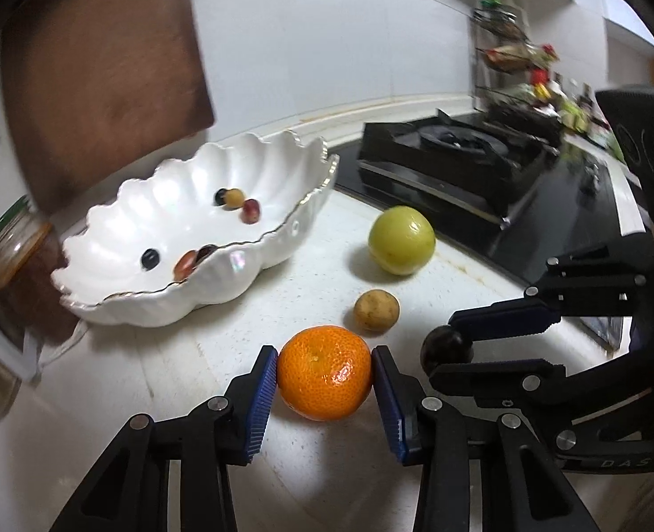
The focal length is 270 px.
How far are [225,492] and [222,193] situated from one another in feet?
1.00

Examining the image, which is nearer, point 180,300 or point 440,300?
point 180,300

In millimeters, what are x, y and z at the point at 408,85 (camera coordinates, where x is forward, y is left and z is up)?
(535, -195, 437)

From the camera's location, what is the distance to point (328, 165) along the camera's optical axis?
209 mm

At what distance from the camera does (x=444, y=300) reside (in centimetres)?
18.0

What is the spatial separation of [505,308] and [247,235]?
0.22 meters

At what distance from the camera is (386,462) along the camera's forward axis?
108mm

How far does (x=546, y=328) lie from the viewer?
98 millimetres

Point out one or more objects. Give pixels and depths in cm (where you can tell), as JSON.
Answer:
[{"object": "small tan fruit", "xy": [376, 310], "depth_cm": 15.5}, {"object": "jar", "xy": [20, 265]}, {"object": "bench", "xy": [185, 372], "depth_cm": 15.7}, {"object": "white scalloped bowl", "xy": [203, 287], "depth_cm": 13.8}, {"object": "green apple", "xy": [401, 240], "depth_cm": 17.4}]

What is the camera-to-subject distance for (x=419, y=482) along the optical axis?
97 millimetres

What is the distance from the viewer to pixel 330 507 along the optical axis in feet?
0.31

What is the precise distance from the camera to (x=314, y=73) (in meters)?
0.39

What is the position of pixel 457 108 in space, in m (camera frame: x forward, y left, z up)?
(0.668, -0.397, 0.488)

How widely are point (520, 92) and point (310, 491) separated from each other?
1.12m

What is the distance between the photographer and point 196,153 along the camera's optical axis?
1.051 ft

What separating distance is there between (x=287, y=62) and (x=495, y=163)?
34.6 centimetres

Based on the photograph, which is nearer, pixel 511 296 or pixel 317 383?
pixel 317 383

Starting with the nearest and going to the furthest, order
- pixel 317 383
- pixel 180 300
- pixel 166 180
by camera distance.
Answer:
1. pixel 317 383
2. pixel 180 300
3. pixel 166 180
